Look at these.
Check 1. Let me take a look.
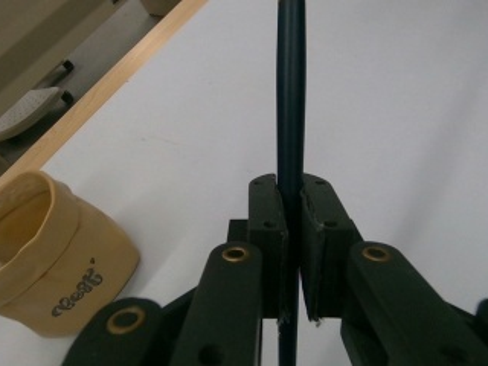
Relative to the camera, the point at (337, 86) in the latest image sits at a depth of 24.8 cm.
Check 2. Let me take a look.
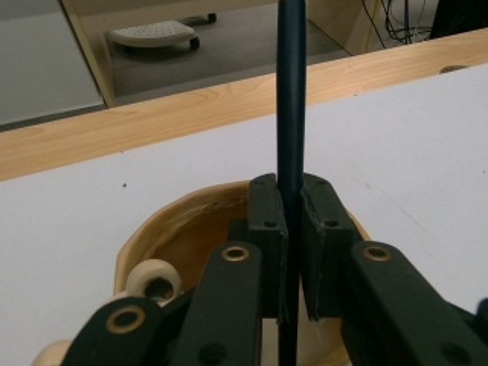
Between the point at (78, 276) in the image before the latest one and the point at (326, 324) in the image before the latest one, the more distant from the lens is the point at (78, 276) in the image before the latest one.
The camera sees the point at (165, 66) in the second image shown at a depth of 158.5 cm.
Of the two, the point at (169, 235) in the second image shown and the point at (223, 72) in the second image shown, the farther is the point at (223, 72) in the second image shown.
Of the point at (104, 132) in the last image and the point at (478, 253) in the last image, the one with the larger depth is the point at (104, 132) in the last image.
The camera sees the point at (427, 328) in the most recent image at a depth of 4.9 cm.
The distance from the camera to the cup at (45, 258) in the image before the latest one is 17.3 cm.
